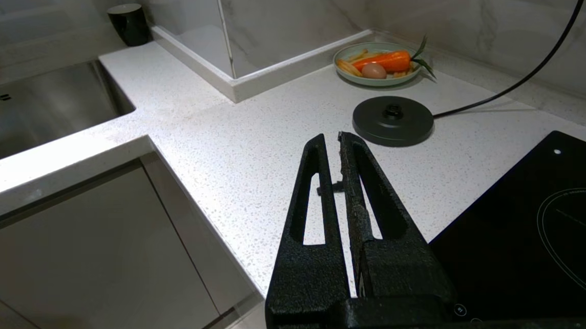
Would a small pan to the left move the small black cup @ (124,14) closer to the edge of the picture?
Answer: no
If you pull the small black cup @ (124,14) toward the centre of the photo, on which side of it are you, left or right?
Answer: right
